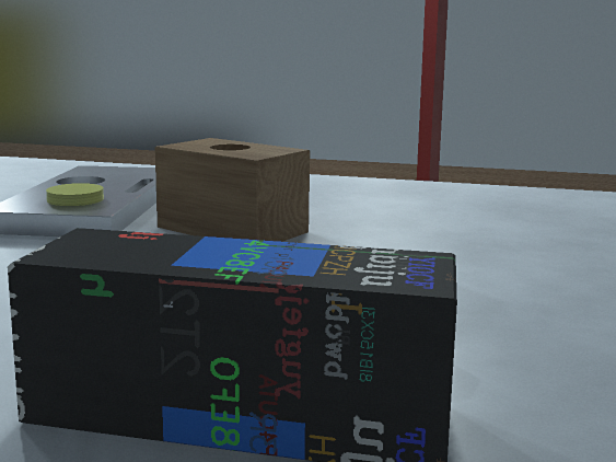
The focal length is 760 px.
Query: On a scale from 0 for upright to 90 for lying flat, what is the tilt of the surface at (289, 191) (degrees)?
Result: 0
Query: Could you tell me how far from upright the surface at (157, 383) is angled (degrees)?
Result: 0
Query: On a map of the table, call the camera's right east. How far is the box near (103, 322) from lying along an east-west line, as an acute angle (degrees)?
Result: 10
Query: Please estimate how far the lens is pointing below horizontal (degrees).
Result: 15
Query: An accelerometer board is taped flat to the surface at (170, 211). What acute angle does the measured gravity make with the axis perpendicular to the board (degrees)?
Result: 90
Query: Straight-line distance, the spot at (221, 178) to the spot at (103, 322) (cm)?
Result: 20.0
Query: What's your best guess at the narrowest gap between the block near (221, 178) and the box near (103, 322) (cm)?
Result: 14.7
